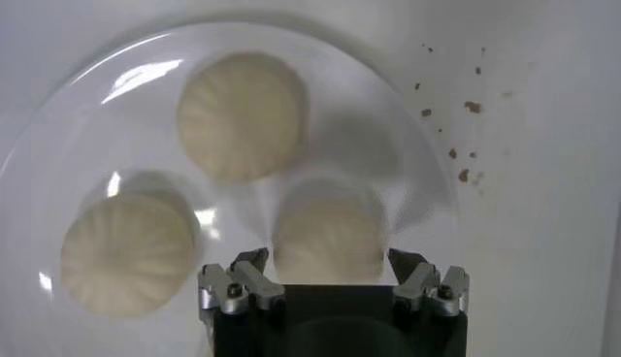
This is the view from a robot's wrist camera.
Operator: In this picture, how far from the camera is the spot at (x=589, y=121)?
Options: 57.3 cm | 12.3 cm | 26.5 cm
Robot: 26.5 cm
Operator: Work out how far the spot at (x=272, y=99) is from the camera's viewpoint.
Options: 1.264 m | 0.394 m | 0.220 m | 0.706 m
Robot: 0.220 m
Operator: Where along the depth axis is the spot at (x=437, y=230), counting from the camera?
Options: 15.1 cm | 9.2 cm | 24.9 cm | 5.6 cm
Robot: 24.9 cm
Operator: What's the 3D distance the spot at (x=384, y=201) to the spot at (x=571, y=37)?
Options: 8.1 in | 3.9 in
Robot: 8.1 in
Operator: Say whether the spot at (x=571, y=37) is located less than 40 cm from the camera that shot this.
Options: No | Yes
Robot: Yes
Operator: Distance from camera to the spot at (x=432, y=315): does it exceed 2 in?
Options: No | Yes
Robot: Yes
